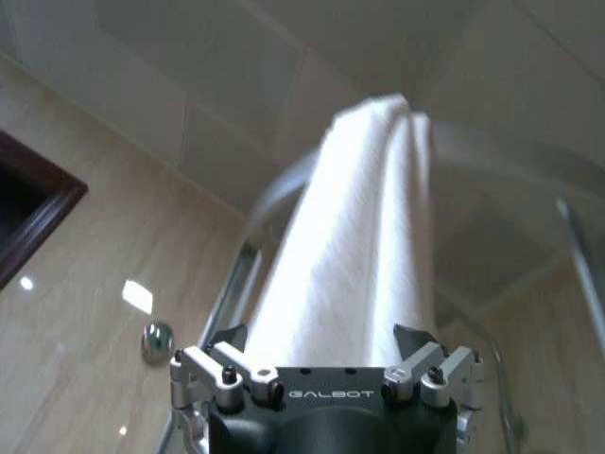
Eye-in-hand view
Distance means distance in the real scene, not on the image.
Input: How far is it from pixel (185, 200) over to pixel (64, 129)?
Output: 0.497 m
Input: What depth does the camera see pixel (185, 200) at?
Output: 1.251 m
Input: Is the gap between the camera and pixel (451, 34) smaller than 0.5 m?
Output: no
Input: What distance is pixel (58, 207) from the camera at?
Output: 1.044 m
